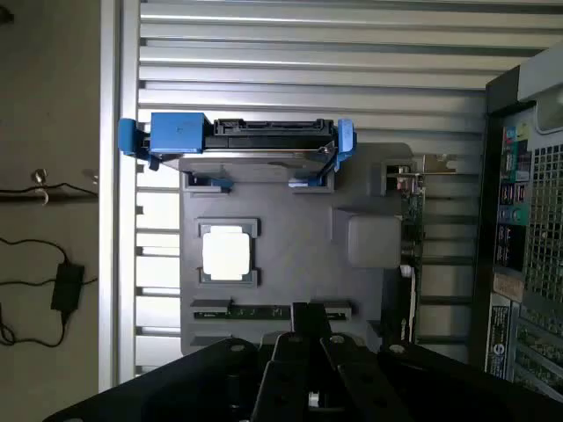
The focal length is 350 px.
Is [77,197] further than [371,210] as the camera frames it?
Yes

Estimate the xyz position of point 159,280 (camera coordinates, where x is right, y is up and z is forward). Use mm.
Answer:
(-118, -63, 337)

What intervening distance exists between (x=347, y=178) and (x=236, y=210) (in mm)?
107

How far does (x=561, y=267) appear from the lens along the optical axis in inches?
9.28

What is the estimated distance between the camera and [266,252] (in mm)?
325

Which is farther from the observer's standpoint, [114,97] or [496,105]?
[114,97]

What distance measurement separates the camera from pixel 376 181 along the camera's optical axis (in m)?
0.30

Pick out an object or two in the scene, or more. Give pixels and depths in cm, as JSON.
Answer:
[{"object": "ram", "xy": [264, 309], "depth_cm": 32.5}]

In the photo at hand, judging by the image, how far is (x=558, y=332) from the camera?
0.26m

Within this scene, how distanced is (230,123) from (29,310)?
1.44 metres

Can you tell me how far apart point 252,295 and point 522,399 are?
264 millimetres

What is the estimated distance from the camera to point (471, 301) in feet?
1.08

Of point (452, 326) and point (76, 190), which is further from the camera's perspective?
point (76, 190)

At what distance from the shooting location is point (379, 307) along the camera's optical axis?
324mm

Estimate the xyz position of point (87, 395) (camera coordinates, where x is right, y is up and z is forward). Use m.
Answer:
(-0.710, -0.662, 1.258)

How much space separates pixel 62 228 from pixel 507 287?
4.409ft

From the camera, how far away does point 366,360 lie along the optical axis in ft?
0.32

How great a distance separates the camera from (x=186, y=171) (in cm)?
25.9
